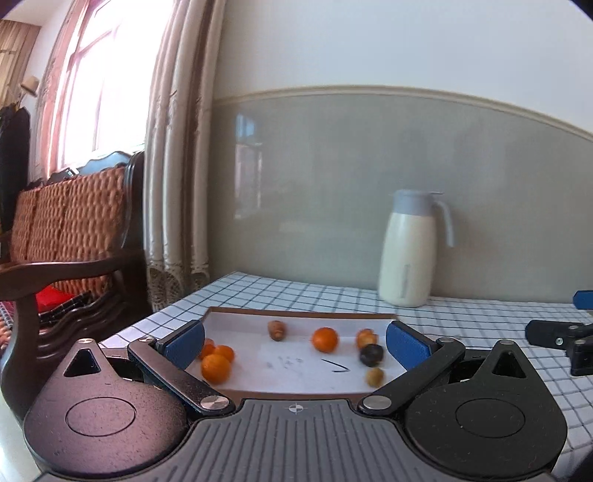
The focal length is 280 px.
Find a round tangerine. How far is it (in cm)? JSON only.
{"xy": [324, 339], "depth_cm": 41.3}
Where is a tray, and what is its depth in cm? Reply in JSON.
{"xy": [268, 369], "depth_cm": 37.4}
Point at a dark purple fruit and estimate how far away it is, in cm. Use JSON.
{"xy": [371, 353], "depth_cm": 38.4}
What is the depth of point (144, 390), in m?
0.060
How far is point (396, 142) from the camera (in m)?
0.665
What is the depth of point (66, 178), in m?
0.989
